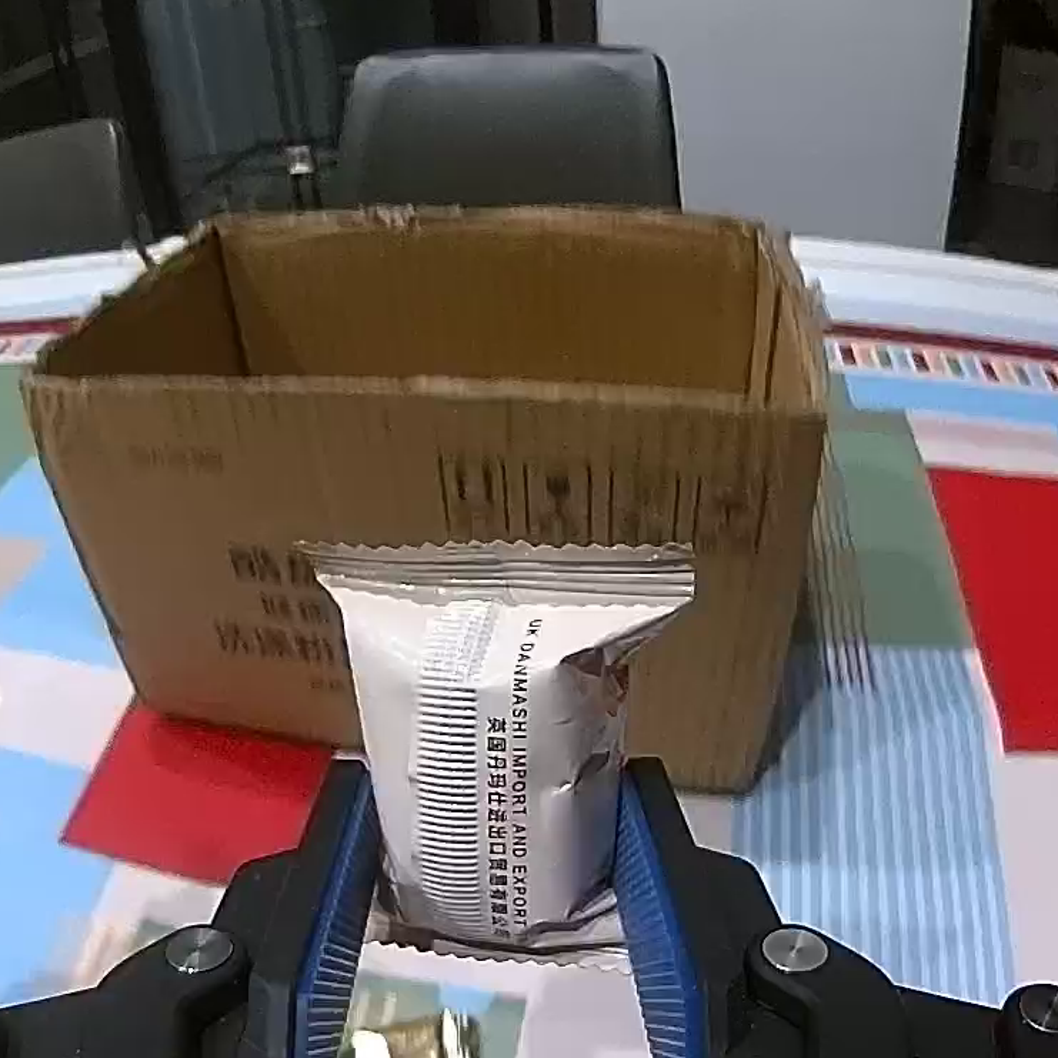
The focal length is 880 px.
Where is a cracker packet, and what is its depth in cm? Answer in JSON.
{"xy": [491, 656], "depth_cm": 10.1}
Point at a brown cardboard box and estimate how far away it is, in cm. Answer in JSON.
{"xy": [293, 320], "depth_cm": 36.2}
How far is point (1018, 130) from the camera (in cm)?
265.0
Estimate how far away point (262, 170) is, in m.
1.586
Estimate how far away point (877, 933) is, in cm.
24.3
